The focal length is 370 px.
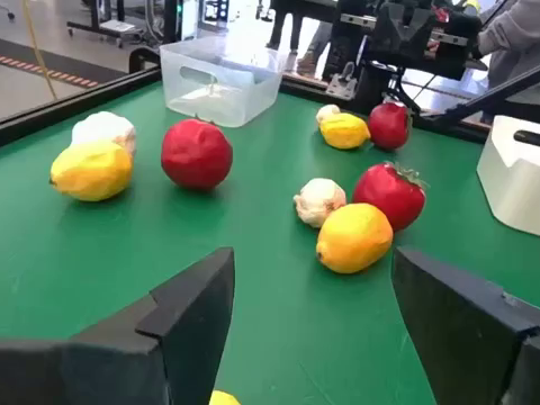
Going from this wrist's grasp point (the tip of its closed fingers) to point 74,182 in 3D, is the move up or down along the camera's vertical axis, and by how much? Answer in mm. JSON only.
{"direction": "up", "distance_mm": 36}

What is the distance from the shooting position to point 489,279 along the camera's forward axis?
1.090ft

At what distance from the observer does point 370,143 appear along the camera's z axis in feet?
1.855

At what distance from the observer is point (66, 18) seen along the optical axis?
3.991 m

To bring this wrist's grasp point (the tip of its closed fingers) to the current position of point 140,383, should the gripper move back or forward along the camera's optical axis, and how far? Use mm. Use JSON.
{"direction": "back", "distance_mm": 57}

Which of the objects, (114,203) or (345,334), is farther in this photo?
(114,203)

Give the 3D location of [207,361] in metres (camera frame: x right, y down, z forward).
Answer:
(-0.014, 0.036, 0.081)

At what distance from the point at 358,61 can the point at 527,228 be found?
412mm

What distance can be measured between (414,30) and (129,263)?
423 millimetres

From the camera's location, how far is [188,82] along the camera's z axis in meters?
0.502

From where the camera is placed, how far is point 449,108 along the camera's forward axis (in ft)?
2.204

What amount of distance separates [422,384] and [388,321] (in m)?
0.050

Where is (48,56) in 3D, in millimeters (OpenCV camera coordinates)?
(-1803, -1188, 3016)

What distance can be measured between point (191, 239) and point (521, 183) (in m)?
0.357

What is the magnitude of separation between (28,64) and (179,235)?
324.5cm

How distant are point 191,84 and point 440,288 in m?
0.482

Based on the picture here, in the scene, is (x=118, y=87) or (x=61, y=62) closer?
(x=118, y=87)

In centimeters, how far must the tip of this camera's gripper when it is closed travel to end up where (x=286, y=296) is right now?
17.3

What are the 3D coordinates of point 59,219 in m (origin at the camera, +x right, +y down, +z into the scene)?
(-0.174, 0.014, 0.304)

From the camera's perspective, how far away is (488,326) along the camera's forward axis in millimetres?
63

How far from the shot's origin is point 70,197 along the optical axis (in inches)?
13.04

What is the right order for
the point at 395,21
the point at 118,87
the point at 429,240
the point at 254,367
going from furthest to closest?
the point at 118,87
the point at 395,21
the point at 429,240
the point at 254,367

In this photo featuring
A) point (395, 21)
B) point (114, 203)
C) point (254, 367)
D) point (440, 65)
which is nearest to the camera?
point (254, 367)

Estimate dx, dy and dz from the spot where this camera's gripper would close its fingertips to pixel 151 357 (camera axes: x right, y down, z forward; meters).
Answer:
(-0.031, 0.003, -0.054)

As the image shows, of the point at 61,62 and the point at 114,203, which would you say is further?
the point at 61,62

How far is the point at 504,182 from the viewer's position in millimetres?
421

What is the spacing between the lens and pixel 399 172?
1.123ft
